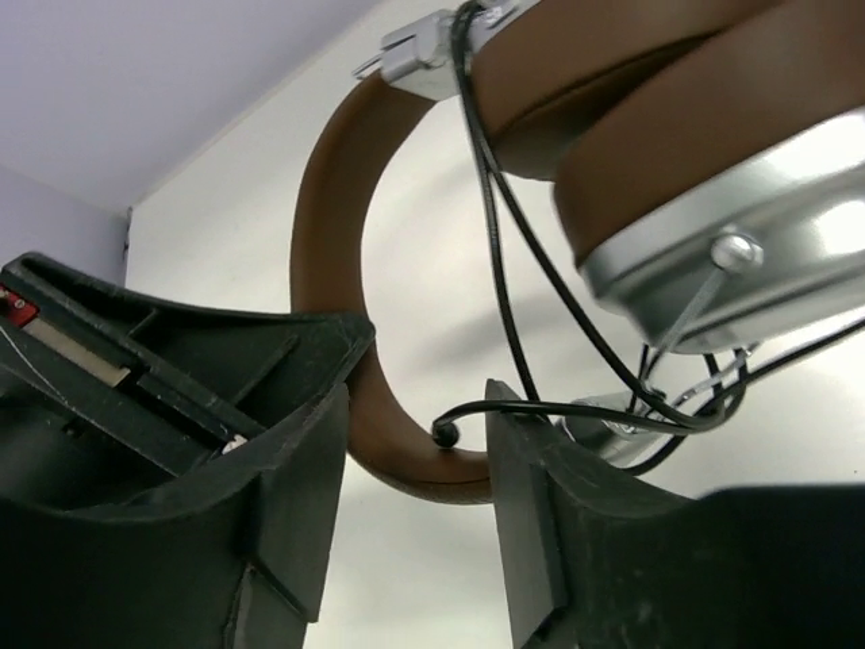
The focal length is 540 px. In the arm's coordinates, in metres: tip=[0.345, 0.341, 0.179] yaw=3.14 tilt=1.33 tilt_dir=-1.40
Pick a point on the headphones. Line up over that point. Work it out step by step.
Headphones: pixel (703, 237)
Where the gripper would land: (602, 462)
Gap right in the picture ≈ 0.081 m
Gap up in the picture ≈ 0.009 m
Picture right, in the arm's axes = (cos(yaw), sin(yaw)) = (cos(3.14), sin(3.14)) = (-1.000, 0.002)
Picture up, in the arm's axes = (-sin(yaw), cos(yaw)) = (-0.002, -1.000)
Move = gap right × picture right + gap up × picture up = 0.081 × (-1.000, 0.002) + 0.009 × (-0.002, -1.000) = (-0.081, -0.009) m
Goal = tip + move = (0.345, 0.341) + (-0.081, -0.009) = (0.264, 0.332) m
Length of the move = √((-0.081)² + (-0.009)²) = 0.081 m
Already lined up (within 0.02 m)? 0.081 ≥ 0.02, so no
